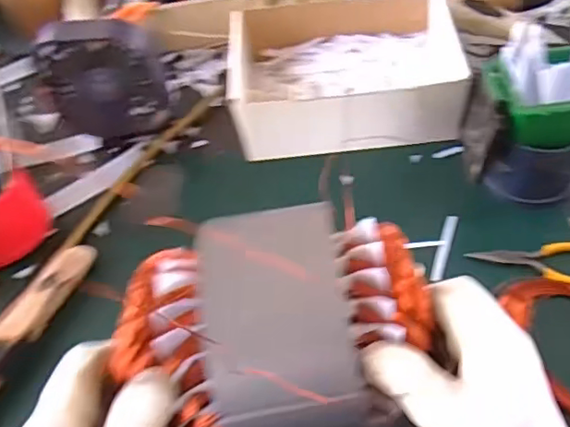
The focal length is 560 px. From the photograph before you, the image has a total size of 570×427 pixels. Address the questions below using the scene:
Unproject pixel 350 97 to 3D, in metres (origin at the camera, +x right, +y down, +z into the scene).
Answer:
(0.074, -0.120, 0.602)

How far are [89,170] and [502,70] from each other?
1.488 feet

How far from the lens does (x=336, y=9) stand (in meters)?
0.710

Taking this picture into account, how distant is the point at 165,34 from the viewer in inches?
29.24

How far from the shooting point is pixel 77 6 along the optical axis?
79.0 centimetres

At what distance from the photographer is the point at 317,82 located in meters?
0.650

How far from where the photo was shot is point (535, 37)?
19.08 inches

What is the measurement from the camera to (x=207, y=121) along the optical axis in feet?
2.297

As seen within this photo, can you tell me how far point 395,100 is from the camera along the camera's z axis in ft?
1.936

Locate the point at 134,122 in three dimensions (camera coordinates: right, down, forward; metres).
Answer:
(-0.156, -0.096, 0.682)

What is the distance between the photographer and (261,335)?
0.272 metres

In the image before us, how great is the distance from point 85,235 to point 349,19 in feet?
1.290

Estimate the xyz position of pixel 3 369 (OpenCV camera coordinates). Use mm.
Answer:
(-222, 131, 500)

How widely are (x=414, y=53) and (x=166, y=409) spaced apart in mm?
522

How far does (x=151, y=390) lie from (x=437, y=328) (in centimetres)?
15.0

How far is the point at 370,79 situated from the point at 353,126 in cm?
7.0

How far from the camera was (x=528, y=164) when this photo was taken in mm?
518

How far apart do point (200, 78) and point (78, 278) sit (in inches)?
12.27
